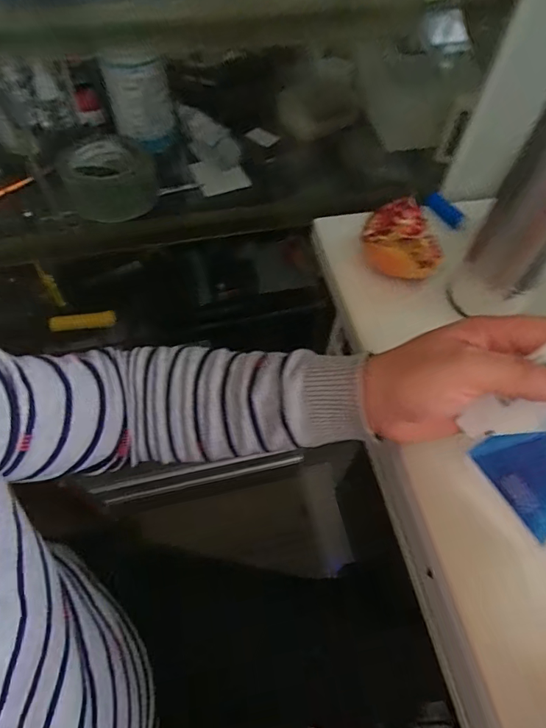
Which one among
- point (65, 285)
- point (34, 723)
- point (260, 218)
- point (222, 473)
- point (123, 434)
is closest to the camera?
point (34, 723)

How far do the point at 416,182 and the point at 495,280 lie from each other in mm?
292

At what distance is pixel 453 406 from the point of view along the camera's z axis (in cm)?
26.2

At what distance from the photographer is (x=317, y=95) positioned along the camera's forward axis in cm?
68.4

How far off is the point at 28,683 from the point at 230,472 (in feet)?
2.563

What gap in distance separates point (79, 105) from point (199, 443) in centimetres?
49.9

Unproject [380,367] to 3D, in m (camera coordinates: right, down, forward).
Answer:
(0.068, 0.002, 0.283)

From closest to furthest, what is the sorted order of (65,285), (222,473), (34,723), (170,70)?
(34,723) → (170,70) → (65,285) → (222,473)

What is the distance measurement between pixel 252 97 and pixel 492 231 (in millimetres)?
494

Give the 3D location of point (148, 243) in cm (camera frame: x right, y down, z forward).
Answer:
(-14.5, -14.1, 52.5)

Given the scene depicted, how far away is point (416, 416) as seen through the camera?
0.272 metres

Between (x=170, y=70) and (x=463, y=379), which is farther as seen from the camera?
(x=170, y=70)

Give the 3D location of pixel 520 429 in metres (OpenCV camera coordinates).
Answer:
(0.153, 0.040, 0.279)

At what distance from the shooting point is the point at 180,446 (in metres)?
0.361

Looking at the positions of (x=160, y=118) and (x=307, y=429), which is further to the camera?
(x=160, y=118)

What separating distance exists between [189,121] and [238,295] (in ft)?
0.786

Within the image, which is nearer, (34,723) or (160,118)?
(34,723)

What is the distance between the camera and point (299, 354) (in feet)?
1.055

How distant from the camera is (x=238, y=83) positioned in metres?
0.658

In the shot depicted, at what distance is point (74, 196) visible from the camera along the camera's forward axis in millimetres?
499

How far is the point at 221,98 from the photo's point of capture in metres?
0.667

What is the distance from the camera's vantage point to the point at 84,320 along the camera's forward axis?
25.96 inches
